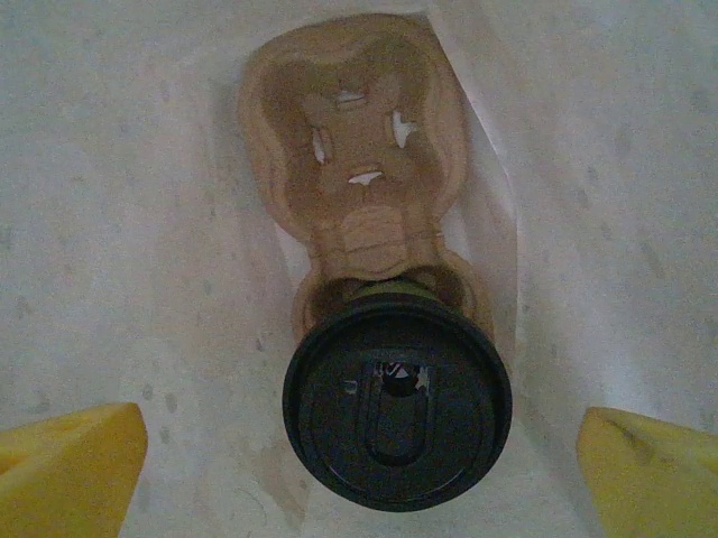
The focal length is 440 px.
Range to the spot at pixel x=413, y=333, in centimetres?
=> 15.8 centimetres.
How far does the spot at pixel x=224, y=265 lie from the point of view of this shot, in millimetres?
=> 280 millimetres.
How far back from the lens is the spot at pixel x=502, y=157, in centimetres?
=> 24.7 centimetres.
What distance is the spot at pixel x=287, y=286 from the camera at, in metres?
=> 0.281 metres.
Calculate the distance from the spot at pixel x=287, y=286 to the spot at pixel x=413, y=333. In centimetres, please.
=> 13.9 centimetres.
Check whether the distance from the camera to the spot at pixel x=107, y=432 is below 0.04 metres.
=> Nope.
